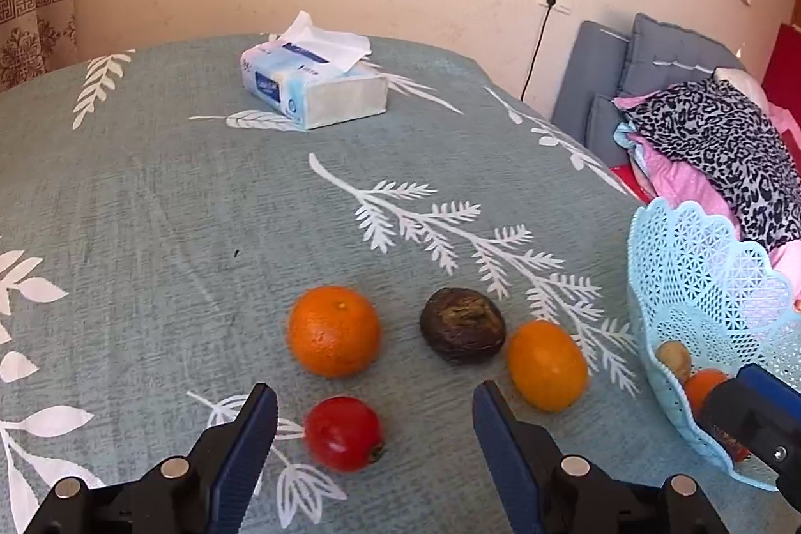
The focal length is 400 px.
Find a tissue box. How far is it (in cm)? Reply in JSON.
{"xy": [288, 75], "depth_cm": 28.8}
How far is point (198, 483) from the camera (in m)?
0.071
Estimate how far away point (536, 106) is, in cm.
137.6
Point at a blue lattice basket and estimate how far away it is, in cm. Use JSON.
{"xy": [703, 289], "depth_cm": 23.2}
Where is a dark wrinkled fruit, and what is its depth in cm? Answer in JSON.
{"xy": [462, 323], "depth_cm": 17.5}
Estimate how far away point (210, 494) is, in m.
0.068
